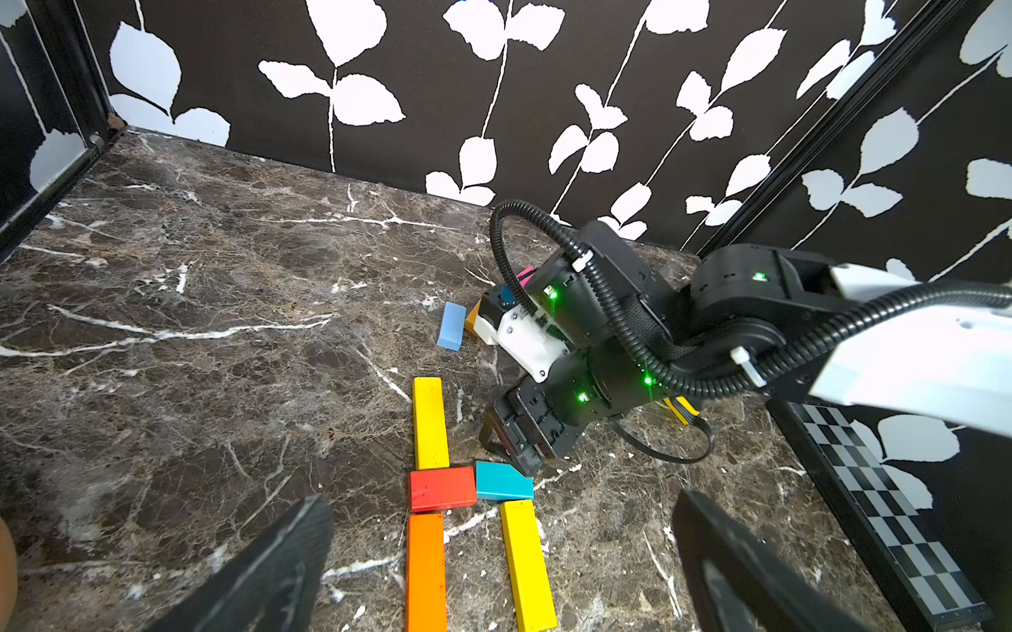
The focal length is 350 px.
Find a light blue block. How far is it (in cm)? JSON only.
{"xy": [500, 481], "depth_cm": 34.3}
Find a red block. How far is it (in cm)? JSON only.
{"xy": [440, 488], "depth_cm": 32.1}
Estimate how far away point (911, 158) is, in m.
0.61
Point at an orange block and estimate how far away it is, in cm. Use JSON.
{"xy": [427, 556], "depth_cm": 28.5}
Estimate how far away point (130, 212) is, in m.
0.40
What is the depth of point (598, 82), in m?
0.60
